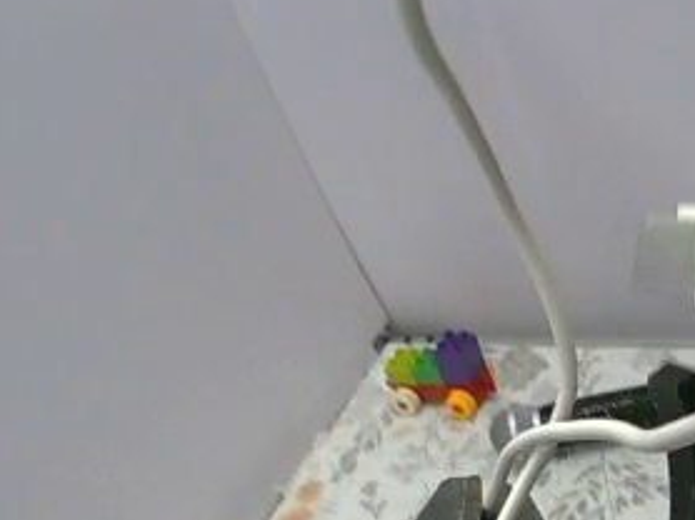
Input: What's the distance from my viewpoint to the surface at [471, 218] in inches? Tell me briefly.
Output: The depth of the surface at [471, 218] is 37.9 inches.
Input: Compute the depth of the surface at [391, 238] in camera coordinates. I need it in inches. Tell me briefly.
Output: The surface at [391, 238] is at a depth of 40.7 inches.
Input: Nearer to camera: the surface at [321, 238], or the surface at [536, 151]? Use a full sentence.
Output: Of the surface at [321, 238] and the surface at [536, 151], nearest the camera position is the surface at [536, 151].
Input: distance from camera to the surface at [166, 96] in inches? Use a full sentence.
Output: Measured from the camera, the surface at [166, 96] is 34.8 inches away.
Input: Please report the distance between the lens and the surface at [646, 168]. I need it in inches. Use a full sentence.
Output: The estimated depth of the surface at [646, 168] from the camera is 32.9 inches.
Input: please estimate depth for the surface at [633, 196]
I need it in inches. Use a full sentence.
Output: The surface at [633, 196] has a depth from the camera of 33.7 inches.
